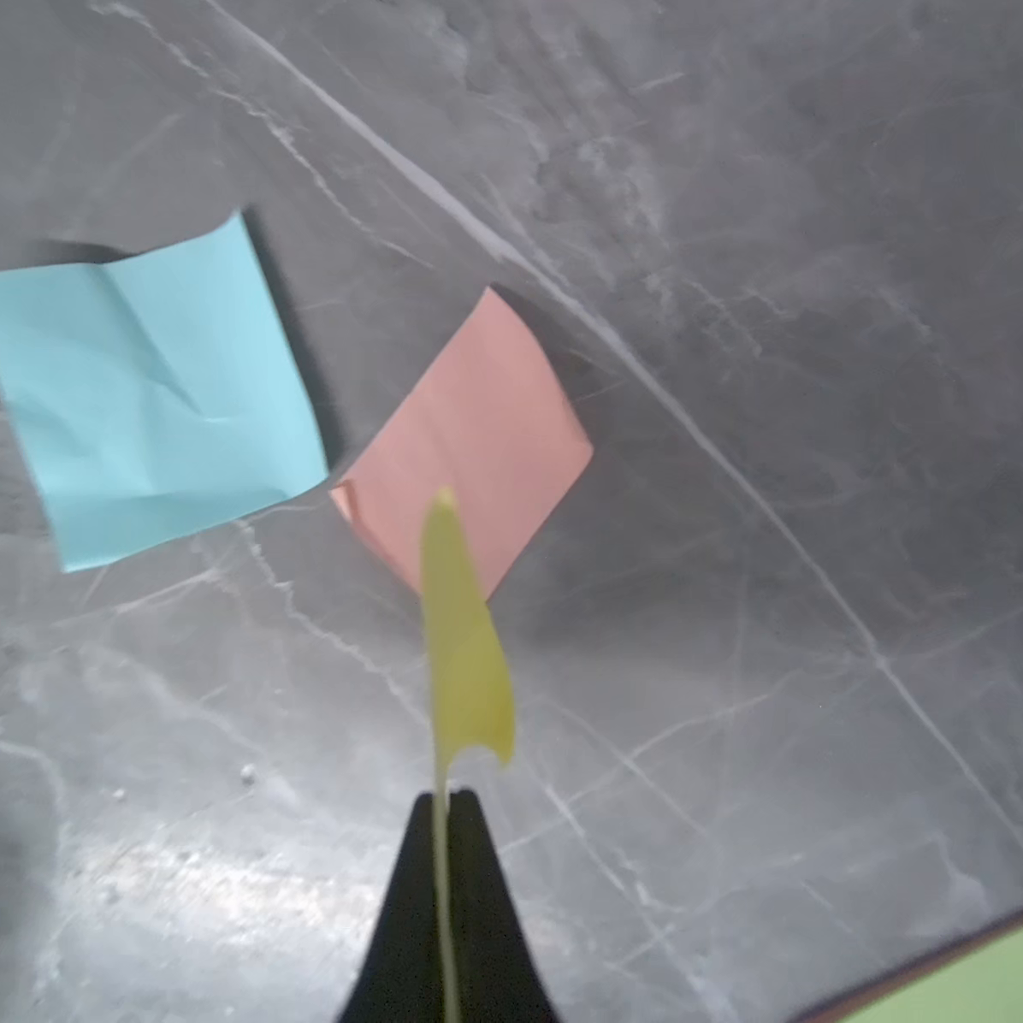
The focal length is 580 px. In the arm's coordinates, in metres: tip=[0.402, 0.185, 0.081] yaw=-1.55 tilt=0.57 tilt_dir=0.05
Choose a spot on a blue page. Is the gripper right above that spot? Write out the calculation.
Blue page: at (139, 354)
Going straight down, the gripper lands at: (433, 718)
Offset right in the image ≈ -0.085 m
Offset up in the image ≈ 0.094 m
Image right, in the arm's axes = (cos(yaw), sin(yaw)) = (cos(-1.55), sin(-1.55)) = (0.021, -1.000)
Image up, in the arm's axes = (-sin(yaw), cos(yaw)) = (1.000, 0.021)
Move = offset right * image right + offset up * image up = -0.085 * (0.021, -1.000) + 0.094 * (1.000, 0.021) = (0.092, 0.087) m
New position = tip + move = (0.402, 0.185) + (0.092, 0.087) = (0.494, 0.272) m
Length of the move = sqrt(0.092^2 + 0.087^2) = 0.127 m
Lined up (within 0.02 m)? 0.127 >= 0.02, so no
